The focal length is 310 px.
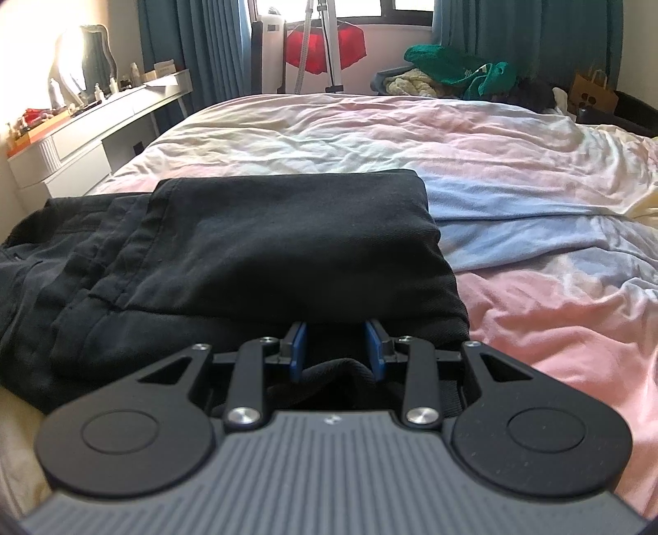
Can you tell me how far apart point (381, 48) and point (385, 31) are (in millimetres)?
118

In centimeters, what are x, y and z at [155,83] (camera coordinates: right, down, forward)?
(-106.5, -103.3, 136.3)

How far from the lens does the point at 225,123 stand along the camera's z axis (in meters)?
0.585

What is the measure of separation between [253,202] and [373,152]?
11.14 inches

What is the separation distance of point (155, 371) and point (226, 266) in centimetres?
8.3

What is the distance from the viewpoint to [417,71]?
133.4cm

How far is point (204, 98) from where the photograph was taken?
1.805m

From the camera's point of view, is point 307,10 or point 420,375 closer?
point 420,375

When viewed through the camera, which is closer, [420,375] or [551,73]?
[420,375]

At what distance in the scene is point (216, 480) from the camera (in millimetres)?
41

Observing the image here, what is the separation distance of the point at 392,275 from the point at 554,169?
1.448ft

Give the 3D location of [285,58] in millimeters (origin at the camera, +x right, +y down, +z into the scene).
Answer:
(-248, -970, 1247)

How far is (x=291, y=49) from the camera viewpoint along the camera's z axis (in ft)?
3.981

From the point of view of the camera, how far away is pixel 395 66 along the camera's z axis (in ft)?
5.109

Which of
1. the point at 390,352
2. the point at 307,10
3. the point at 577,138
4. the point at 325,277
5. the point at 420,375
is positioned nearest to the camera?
the point at 420,375

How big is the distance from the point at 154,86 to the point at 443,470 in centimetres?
201.2

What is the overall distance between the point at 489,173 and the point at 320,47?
1.204 metres

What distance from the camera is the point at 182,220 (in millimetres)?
195

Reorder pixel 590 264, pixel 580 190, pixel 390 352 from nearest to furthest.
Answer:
pixel 390 352, pixel 590 264, pixel 580 190

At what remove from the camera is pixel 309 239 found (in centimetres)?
15.2

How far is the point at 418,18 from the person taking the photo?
4.584ft

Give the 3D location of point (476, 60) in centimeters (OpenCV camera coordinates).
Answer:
(75.3, -107.1, 127.8)

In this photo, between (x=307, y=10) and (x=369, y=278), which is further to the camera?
(x=307, y=10)
